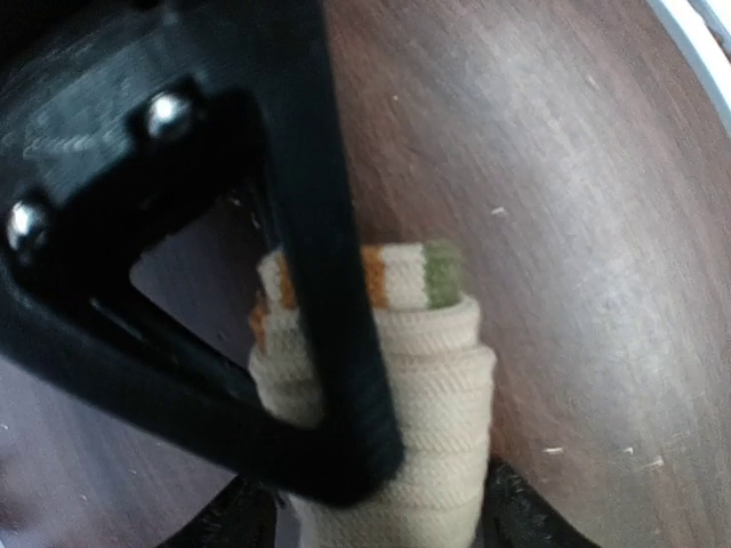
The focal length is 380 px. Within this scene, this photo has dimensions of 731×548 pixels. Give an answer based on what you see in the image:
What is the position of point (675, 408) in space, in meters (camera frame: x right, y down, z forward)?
(0.083, 0.034, 0.080)

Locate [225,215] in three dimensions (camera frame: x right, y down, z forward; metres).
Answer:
(-0.046, -0.022, 0.111)

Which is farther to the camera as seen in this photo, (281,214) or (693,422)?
(693,422)

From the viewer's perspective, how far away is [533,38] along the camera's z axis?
0.08 m

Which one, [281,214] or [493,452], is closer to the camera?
[281,214]

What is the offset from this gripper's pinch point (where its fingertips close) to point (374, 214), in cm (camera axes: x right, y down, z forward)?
(-0.1, -7.2, 0.6)

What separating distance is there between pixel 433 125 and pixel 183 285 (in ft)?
0.30

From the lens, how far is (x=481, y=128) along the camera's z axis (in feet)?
0.30

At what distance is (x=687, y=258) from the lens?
7.8cm

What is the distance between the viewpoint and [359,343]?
52mm

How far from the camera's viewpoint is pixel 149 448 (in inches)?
5.10

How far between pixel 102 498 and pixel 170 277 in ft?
0.46

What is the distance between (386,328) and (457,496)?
36mm

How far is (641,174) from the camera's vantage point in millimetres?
80

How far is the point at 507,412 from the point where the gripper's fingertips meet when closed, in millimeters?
39

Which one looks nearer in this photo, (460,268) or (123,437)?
(460,268)

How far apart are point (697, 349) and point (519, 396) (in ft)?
0.17

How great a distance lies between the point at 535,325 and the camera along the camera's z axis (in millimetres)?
90

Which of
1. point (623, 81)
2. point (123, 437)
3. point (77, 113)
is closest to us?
point (77, 113)

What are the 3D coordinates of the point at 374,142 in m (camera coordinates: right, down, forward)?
(0.000, -0.038, 0.098)

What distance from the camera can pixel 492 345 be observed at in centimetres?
9.3

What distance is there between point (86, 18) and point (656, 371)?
12.8 centimetres

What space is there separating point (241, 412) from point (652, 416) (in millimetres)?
102

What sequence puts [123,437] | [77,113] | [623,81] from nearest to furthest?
[77,113] → [623,81] → [123,437]

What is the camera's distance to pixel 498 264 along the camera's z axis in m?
0.09

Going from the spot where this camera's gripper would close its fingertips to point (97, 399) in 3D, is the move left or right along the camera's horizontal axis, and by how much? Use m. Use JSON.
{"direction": "left", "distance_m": 0.034}

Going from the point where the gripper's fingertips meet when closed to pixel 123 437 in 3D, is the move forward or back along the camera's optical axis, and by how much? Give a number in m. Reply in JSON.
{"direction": "forward", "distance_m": 0.041}
